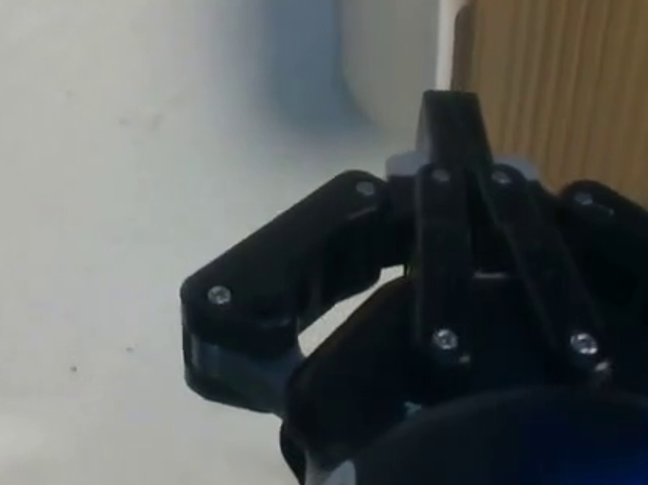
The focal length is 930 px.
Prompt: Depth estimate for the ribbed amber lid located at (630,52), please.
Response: 37.7 centimetres

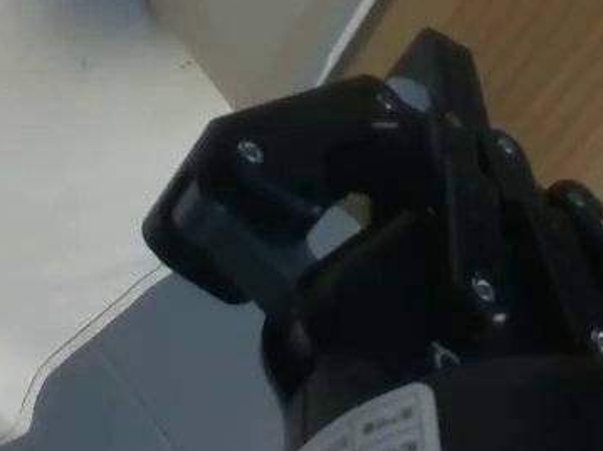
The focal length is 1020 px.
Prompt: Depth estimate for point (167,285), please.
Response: 151.6 centimetres

